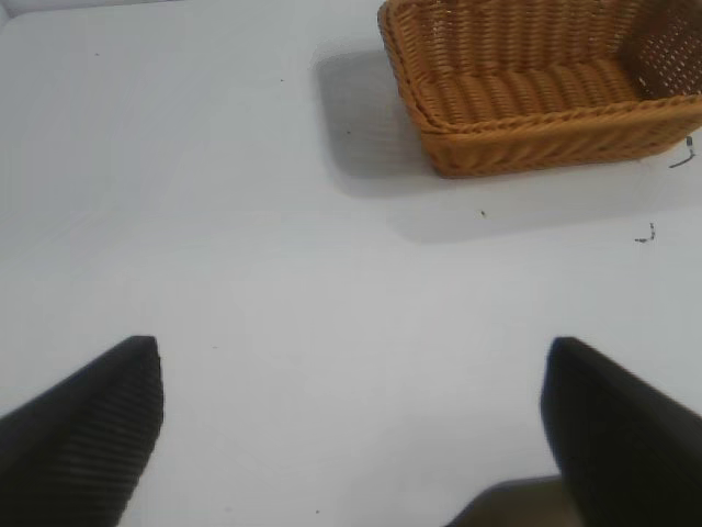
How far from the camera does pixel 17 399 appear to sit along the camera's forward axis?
1.148ft

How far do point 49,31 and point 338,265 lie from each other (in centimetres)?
40.8

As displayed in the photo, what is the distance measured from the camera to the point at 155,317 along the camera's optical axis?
0.382 meters

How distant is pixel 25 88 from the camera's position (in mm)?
521

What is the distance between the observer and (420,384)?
349 millimetres

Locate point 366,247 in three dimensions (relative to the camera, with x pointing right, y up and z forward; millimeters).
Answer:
(6, 1, 411)

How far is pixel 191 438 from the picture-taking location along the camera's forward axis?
33.2cm

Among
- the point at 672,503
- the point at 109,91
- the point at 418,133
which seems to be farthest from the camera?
the point at 109,91

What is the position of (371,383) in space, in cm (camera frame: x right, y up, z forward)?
(0.8, -8.3, 35.0)

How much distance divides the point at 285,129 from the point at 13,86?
25.9 centimetres

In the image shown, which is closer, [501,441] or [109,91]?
[501,441]

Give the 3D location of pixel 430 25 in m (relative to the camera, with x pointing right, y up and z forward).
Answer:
(0.061, 0.189, 0.482)

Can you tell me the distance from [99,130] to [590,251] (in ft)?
1.344

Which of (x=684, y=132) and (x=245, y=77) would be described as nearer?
(x=684, y=132)

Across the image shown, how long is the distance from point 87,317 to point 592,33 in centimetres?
47.5

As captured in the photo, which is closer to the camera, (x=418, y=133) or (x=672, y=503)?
(x=672, y=503)

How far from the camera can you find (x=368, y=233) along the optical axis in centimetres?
41.9

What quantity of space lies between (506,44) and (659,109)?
164mm

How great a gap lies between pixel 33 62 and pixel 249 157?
25.3 cm

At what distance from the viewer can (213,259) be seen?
1.339 feet

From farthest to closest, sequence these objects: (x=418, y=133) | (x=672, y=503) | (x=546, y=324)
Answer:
(x=418, y=133) → (x=546, y=324) → (x=672, y=503)

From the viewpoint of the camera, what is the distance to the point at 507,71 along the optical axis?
1.692 feet

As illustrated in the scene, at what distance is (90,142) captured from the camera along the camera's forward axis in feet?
1.574
